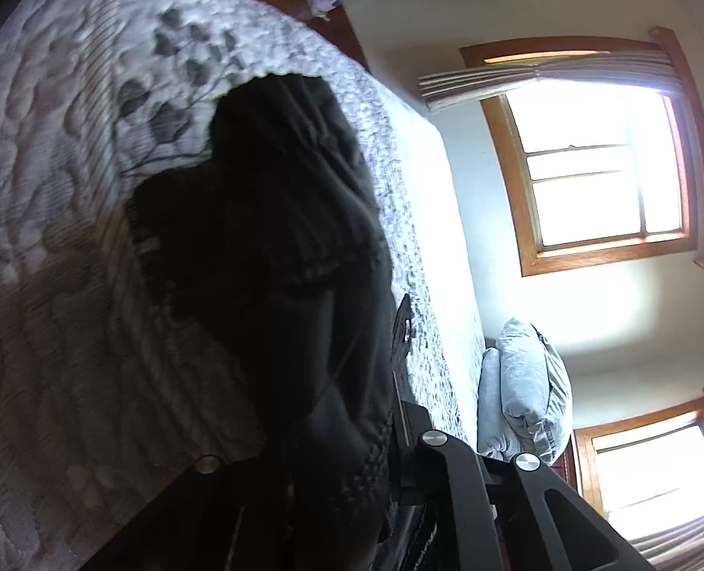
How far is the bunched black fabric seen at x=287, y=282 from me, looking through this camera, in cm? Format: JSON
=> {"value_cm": 8.4}
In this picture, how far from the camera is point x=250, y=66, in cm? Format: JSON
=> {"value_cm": 19.0}
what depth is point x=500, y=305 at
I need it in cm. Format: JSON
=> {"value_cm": 212.8}
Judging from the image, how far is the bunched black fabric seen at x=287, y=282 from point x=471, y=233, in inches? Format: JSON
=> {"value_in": 84.0}
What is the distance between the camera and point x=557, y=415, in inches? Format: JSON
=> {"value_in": 40.4}
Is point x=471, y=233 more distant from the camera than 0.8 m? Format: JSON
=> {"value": true}
